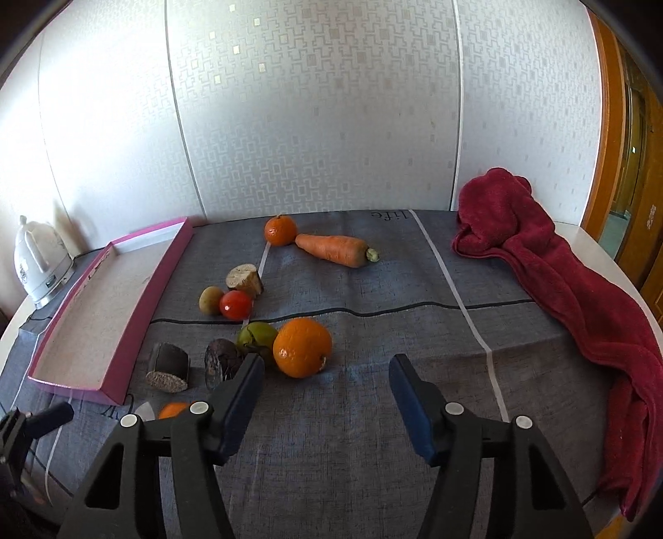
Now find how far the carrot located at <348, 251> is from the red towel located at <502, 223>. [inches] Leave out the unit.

7.7

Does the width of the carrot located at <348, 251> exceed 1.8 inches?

No

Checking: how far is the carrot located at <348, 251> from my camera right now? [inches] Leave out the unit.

9.6

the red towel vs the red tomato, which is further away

red towel

